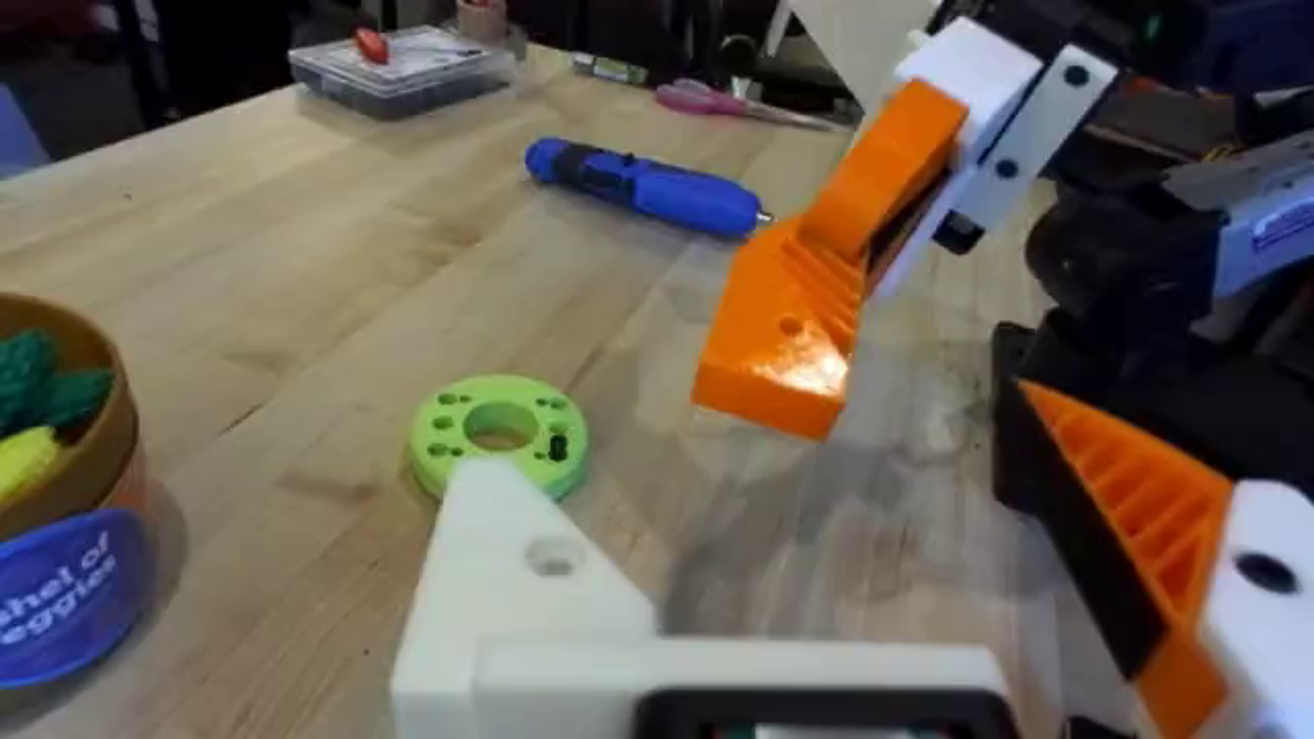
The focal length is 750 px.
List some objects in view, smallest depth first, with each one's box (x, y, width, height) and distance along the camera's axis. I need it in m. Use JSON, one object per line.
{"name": "brown round basket", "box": [0, 294, 138, 248], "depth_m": 0.235}
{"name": "green toy vegetable", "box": [0, 330, 113, 107], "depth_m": 0.236}
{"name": "green plastic ring", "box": [409, 376, 180, 125], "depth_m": 0.397}
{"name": "blue electric screwdriver", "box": [526, 138, 246, 100], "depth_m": 0.602}
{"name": "clear plastic box", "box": [289, 27, 228, 92], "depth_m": 0.746}
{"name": "pink scissors", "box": [655, 78, 183, 51], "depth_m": 0.878}

